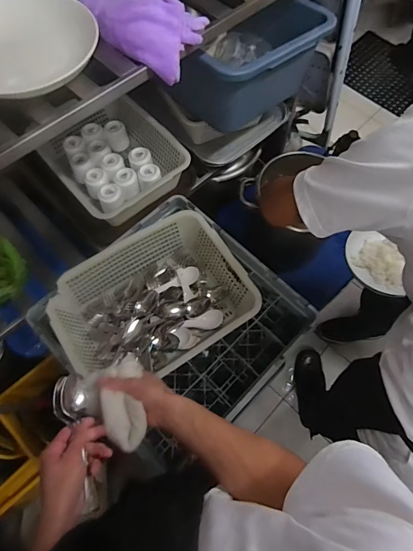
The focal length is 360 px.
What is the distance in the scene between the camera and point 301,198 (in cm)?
56.1

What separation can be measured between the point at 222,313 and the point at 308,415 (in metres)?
0.853

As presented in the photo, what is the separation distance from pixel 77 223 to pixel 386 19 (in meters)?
2.269

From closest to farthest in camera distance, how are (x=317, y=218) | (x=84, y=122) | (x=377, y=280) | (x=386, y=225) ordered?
(x=386, y=225), (x=317, y=218), (x=377, y=280), (x=84, y=122)

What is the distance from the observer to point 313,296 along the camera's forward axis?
3.810 ft

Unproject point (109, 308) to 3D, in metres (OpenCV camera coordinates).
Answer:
(-0.225, 0.076, 0.849)

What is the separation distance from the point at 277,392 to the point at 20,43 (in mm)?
1336

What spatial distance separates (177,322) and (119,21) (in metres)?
0.586

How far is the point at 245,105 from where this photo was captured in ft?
3.336

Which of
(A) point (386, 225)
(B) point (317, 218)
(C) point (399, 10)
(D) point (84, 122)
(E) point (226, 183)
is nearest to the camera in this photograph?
(A) point (386, 225)

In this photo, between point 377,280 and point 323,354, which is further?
point 323,354

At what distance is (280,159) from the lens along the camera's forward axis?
1012mm

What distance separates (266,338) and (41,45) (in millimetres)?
776

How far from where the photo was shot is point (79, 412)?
0.566m

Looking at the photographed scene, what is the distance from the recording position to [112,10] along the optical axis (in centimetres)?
61.9

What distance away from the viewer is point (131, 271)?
89.3cm

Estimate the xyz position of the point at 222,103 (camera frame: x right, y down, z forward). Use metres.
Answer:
(0.045, -0.476, 1.007)

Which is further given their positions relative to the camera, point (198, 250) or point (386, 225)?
point (198, 250)

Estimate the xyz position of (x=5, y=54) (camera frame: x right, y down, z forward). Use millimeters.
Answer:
(-353, -388, 640)

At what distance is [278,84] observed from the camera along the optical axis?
37.92 inches

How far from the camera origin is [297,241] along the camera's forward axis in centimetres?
109.9

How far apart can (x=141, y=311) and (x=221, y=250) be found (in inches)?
9.06
